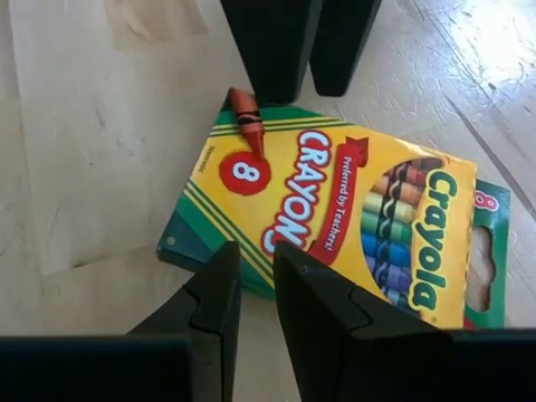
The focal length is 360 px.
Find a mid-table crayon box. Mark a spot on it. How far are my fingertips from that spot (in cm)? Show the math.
Where the fingertips would meet: at (263, 260), depth ≈ 10.9 cm
Mid-table crayon box: at (353, 193), depth ≈ 12.5 cm
Ahead = object depth - fingertip depth = 12.5 - 10.9 = 1.6 cm
Right of the fingertips ≈ 3.3 cm
Down from the fingertips ≈ -2.0 cm
Distance = √(ahead² + right² + down²) = √(1.6² + 3.3² + (-2.0)²) = 4.2 cm
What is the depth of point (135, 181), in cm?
13.8
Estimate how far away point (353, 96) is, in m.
0.157
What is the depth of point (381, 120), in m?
0.152
